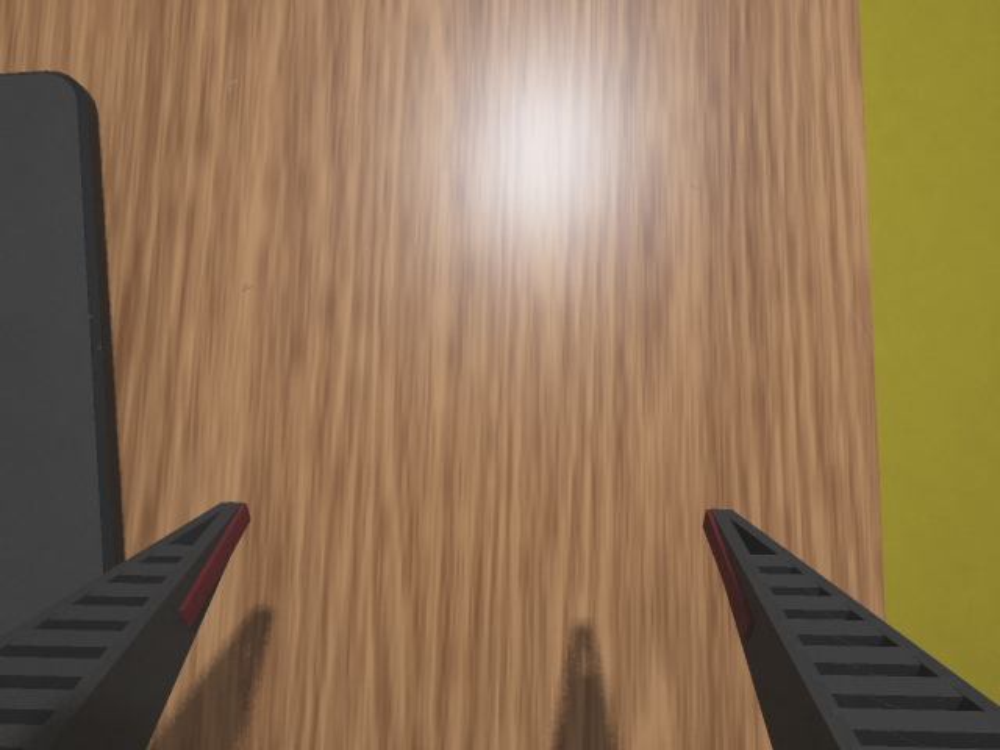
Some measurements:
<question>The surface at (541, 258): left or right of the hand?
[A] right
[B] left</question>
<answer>A</answer>
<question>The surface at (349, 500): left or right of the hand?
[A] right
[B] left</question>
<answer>B</answer>
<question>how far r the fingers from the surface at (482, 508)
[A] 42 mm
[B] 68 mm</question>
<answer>B</answer>
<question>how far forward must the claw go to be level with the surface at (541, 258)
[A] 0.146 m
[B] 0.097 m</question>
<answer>B</answer>
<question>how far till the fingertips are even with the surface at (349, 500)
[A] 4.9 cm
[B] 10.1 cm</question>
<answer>A</answer>
